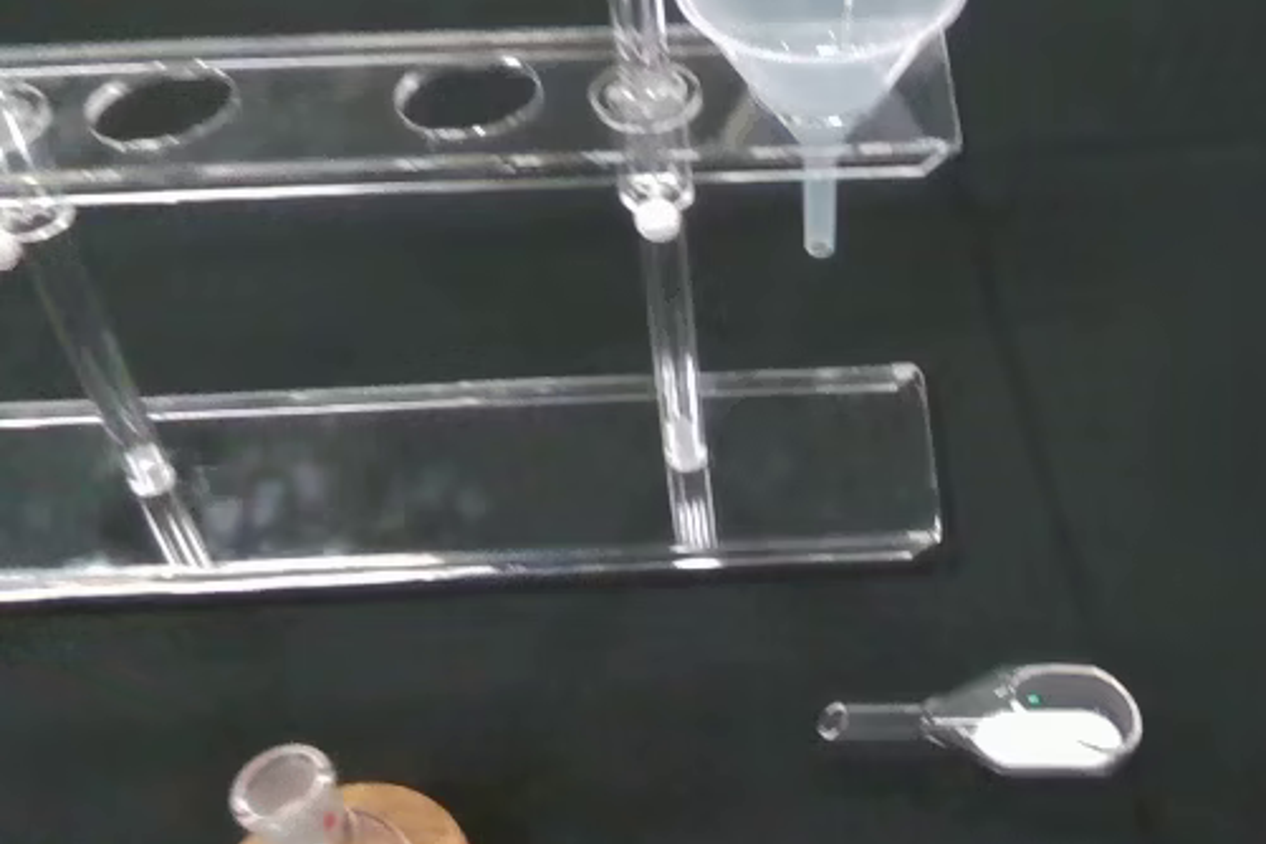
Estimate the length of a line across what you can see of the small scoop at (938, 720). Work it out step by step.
Real size ≈ 10.8 cm
Endpoints: (819, 720), (1140, 720)
Apparent size = 1140 - 819 = 321 px
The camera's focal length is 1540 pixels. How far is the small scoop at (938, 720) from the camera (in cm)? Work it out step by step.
Depth = focal length × real size / apparent size = 1540 × 10.8 / 321 = 51.8 cm
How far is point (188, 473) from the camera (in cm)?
62.0
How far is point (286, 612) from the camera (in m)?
0.571
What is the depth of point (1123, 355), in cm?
66.7
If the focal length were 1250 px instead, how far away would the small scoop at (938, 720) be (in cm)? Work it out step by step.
Depth = focal length × real size / apparent size = 1250 × 10.8 / 321 = 42.1 cm
